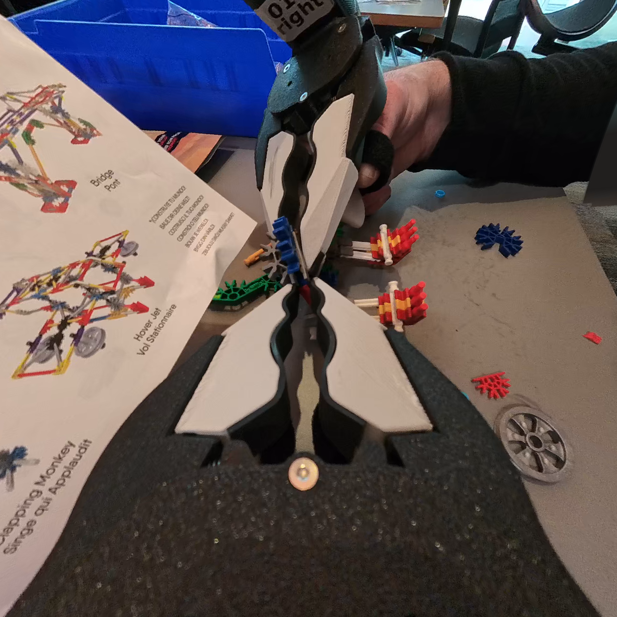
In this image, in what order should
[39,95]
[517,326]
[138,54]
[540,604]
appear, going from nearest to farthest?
[540,604]
[39,95]
[517,326]
[138,54]

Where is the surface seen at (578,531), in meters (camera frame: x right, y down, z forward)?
(0.137, 0.113, 0.132)

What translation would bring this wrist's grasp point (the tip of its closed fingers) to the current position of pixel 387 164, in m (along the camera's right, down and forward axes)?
(0.049, -0.075, 0.010)

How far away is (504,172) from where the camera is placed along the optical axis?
0.894 feet

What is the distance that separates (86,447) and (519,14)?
2.467 meters

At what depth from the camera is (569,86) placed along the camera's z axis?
222 millimetres

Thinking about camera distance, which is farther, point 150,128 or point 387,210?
point 150,128

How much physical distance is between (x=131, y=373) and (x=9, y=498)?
3.6 cm

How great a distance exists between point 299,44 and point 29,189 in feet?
0.621

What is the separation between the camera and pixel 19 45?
89 millimetres

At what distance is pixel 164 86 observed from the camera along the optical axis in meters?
0.303

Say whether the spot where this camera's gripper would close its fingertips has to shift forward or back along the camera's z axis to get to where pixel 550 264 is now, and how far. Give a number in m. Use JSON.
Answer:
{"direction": "forward", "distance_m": 0.073}

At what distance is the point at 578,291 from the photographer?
21.0 cm

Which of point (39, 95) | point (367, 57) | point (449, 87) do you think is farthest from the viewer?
point (449, 87)

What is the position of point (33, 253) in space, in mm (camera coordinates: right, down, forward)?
(-82, -16, 77)

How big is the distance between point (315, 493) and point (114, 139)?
0.137m

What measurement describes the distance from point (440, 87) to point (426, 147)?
0.042 metres

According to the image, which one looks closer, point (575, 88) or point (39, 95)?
point (39, 95)

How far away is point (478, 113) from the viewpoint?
0.226 m

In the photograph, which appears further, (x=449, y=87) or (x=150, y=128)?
(x=150, y=128)

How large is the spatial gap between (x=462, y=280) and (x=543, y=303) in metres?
0.061

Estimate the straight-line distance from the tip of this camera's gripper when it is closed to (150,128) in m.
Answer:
0.374

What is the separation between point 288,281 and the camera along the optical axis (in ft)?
0.483

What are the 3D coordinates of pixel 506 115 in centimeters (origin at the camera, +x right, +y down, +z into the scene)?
(17.5, -17.1, 22.9)

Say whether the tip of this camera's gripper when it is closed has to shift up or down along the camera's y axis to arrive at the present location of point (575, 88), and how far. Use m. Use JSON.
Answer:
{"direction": "up", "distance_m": 0.174}

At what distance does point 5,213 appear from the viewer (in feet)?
0.246

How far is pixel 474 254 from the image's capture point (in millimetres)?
233
